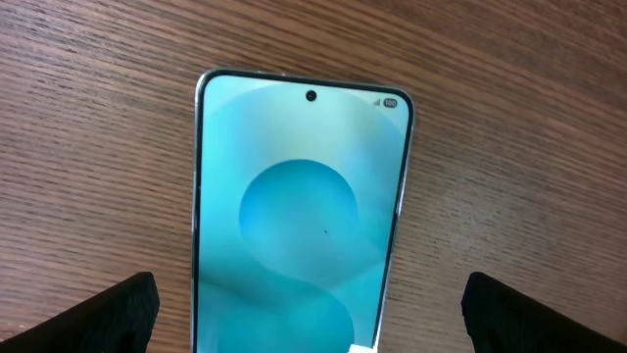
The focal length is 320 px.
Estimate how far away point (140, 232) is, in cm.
11.3
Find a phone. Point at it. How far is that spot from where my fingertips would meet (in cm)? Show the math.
Where the fingertips would meet: pixel (310, 290), depth ≈ 9.5 cm
Phone: pixel (304, 138), depth ≈ 10.7 cm
Ahead = object depth - fingertip depth = 10.7 - 9.5 = 1.2 cm
Right of the fingertips ≈ -0.2 cm
Down from the fingertips ≈ -4.7 cm
Total distance = √(ahead² + right² + down²) = √(1.2² + (-0.2)² + (-4.7)²) = 4.9 cm
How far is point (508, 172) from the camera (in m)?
0.129
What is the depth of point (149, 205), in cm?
11.2
